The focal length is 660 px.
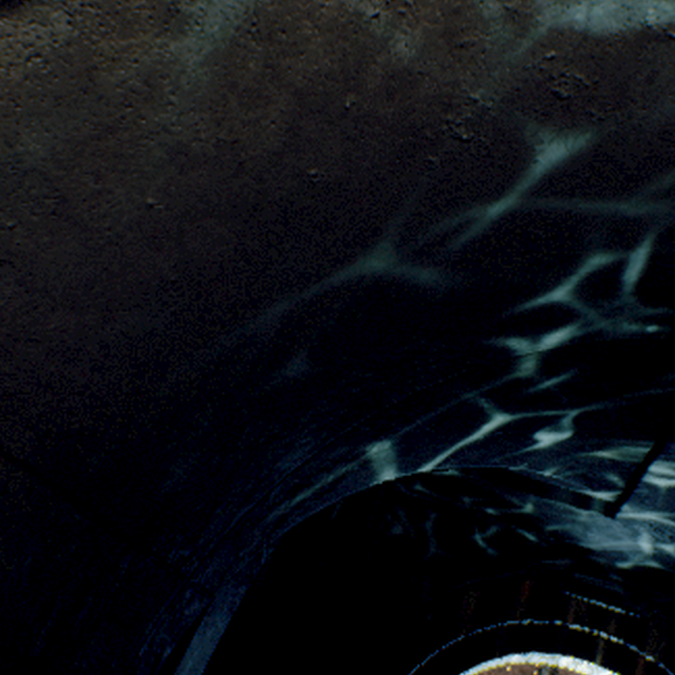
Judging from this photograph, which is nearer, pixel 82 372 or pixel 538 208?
pixel 82 372

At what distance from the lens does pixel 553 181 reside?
198 centimetres

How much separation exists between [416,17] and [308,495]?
205 cm

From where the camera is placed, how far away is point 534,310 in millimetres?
2542

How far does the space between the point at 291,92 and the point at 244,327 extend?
2.23 feet

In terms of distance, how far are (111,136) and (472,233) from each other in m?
1.16

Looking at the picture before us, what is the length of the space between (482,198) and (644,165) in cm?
51

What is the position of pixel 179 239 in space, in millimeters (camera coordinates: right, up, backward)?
(-345, 216, -1555)

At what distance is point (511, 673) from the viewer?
1912cm

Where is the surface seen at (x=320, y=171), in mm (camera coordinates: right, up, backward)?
(-31, 402, -1658)

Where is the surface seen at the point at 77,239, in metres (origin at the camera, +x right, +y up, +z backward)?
(-0.50, 0.19, -1.38)

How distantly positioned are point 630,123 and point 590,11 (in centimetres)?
41

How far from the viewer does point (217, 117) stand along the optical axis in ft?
4.61

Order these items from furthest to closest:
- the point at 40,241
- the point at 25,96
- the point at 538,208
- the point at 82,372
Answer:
the point at 538,208
the point at 82,372
the point at 40,241
the point at 25,96

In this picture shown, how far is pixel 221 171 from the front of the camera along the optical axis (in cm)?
150

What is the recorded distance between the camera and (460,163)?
6.00ft

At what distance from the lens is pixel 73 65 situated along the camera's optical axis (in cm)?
118

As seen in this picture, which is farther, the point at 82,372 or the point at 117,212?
the point at 82,372

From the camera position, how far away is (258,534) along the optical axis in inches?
111

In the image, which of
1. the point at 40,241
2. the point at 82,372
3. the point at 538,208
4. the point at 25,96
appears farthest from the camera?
the point at 538,208

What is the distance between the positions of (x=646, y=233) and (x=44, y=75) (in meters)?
1.88

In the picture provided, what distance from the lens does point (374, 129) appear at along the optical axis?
1634 millimetres
